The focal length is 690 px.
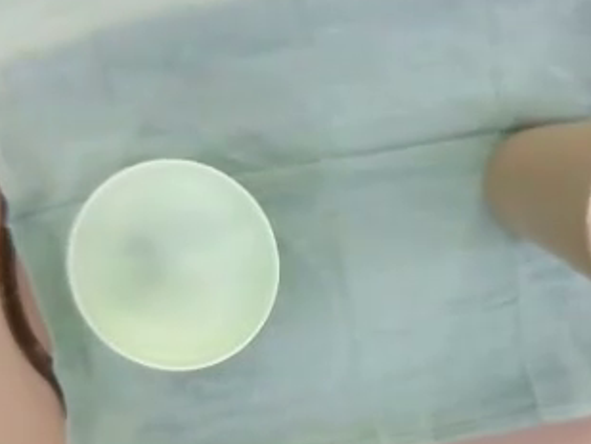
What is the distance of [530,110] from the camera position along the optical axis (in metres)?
0.41

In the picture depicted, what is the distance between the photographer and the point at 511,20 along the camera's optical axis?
0.39 m

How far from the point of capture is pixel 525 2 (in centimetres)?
38.9

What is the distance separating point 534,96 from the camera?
40.4cm

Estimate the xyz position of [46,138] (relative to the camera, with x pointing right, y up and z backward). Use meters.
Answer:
(-0.149, 0.051, -0.398)

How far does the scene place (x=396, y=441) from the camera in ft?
1.37

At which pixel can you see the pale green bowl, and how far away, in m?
(173, 265), 0.410 m

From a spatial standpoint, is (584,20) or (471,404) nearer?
(584,20)

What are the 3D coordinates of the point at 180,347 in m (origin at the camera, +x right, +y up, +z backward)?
(-0.068, -0.073, -0.401)

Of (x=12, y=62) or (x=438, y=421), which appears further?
(x=438, y=421)

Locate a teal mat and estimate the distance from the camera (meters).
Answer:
(312, 67), 0.397 meters

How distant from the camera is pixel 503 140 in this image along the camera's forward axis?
0.41 meters

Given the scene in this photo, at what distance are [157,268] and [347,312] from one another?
11.8cm

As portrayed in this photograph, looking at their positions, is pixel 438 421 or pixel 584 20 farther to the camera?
pixel 438 421

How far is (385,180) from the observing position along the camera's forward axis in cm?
41.2

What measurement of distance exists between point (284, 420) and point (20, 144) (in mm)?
236

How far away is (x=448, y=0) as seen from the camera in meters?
0.39

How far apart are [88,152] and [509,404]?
1.009 ft

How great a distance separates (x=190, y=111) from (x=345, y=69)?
9.3 centimetres
